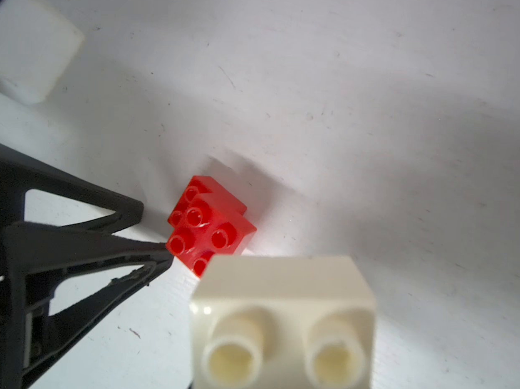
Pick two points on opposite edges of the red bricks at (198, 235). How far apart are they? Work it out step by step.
True size ≈ 4.4 cm
Edges: (179, 259), (233, 195)
Size in the image = √((233 - 179)² + (259 - 195)²) = 84 px
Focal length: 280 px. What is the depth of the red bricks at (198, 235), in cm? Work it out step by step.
Depth = focal length · true size / size in the image = 280 · 4.4 / 84 = 14.7 cm
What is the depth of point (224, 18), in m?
0.17
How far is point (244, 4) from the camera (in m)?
0.16
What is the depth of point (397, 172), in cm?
14.9
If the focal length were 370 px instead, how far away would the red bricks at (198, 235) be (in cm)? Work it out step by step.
Depth = focal length · true size / size in the image = 370 · 4.4 / 84 = 19.4 cm
